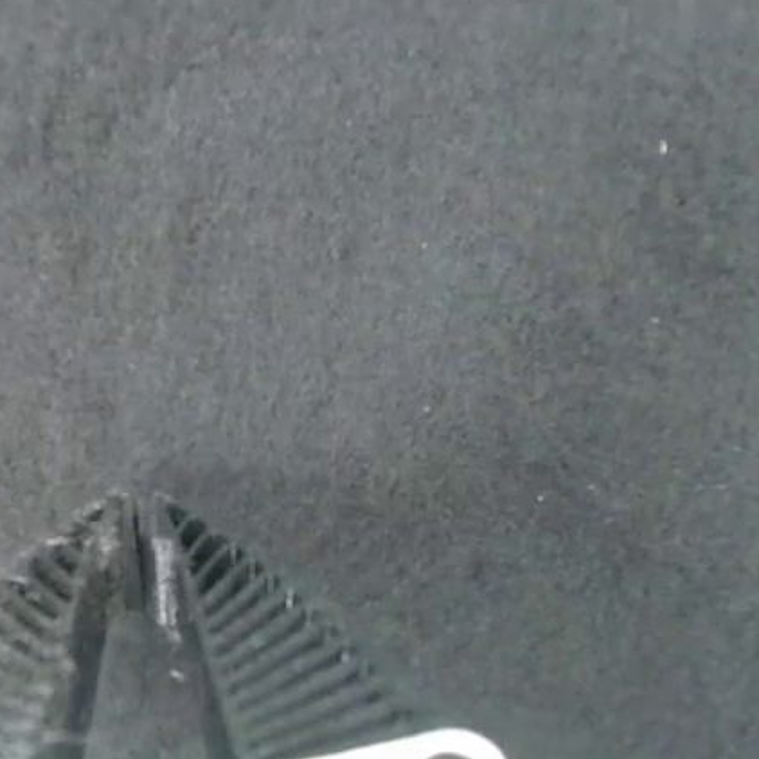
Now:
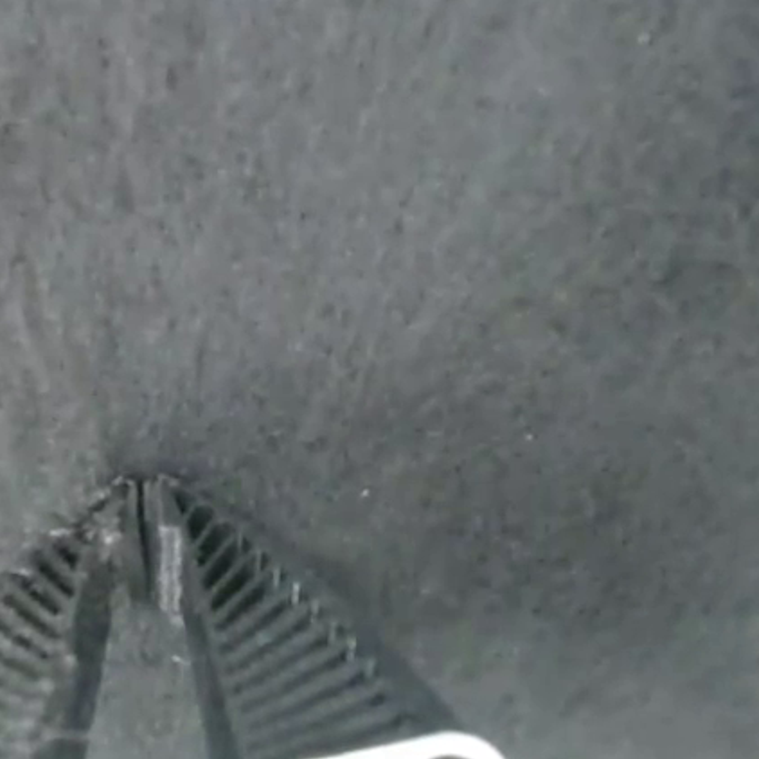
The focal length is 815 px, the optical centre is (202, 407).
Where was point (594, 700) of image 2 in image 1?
out of view
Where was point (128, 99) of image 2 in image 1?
[54, 464]
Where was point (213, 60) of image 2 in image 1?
[115, 436]
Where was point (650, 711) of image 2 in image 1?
out of view
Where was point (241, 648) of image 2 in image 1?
moved
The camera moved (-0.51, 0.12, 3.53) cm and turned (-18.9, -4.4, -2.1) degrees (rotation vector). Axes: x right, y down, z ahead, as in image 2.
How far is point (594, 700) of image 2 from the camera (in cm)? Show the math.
Match in image 1: out of view, so can't triangulate
Estimated depth ≈ 13.6 cm
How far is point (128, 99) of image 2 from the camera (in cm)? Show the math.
Match in image 1: (54, 464)
Lens distortion: small
Without the rotation = (54, 464) rotated by (18.9, 4.4, 2.1) degrees = (118, 186)
Disparity in y = 186 − 99 = 87 px
Pixels from centre = 186 − 407 = -221 px
Depth = (focal length × move down − pixels from centre × move ahead) ÷ disparity = (815 × 0.12 − (-221) × 3.53) ÷ 87 = (97.8 − (-780.13)) ÷ 87 = 877.93 ÷ 87 = 10.1 cm
